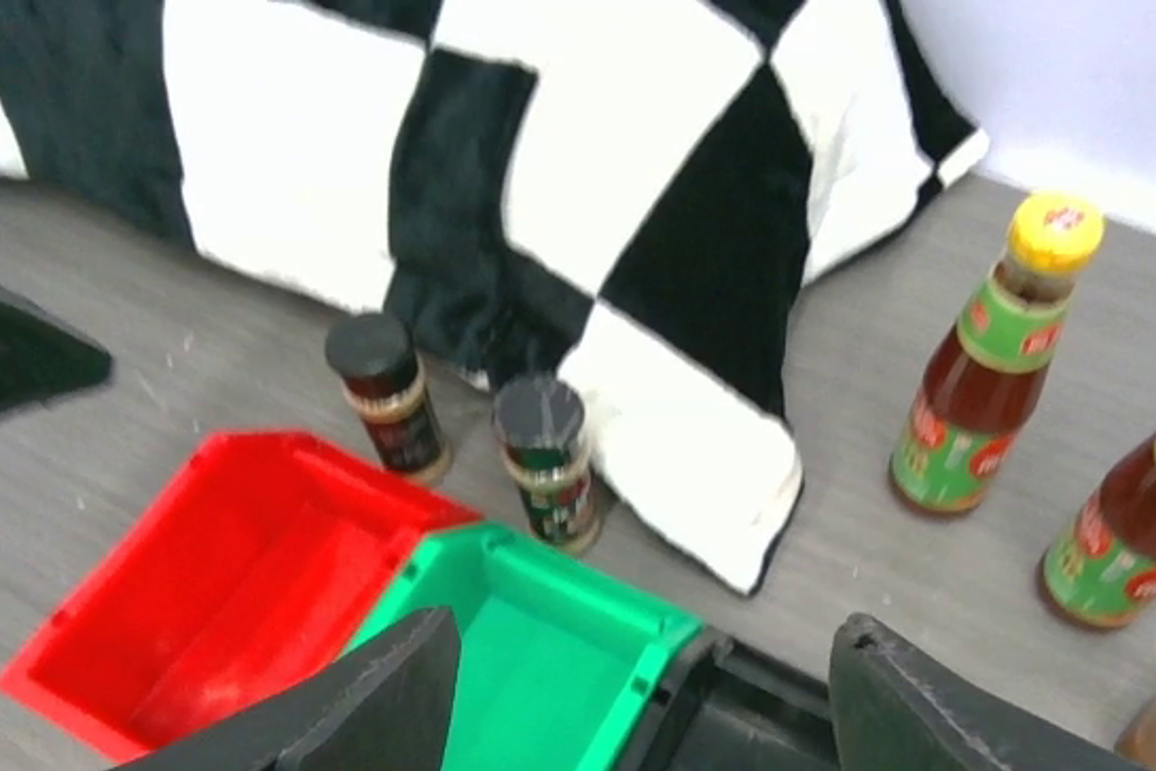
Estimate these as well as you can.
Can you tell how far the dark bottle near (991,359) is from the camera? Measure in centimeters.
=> around 38.4 cm
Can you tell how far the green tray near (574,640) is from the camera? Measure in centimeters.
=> around 45.9 cm
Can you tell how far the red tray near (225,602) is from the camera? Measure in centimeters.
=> around 47.2 cm
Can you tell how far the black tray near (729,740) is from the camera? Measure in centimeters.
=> around 43.3 cm
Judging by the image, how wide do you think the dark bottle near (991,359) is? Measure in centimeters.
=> around 4.3 cm
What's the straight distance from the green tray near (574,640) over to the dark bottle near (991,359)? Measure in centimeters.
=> around 23.4 cm
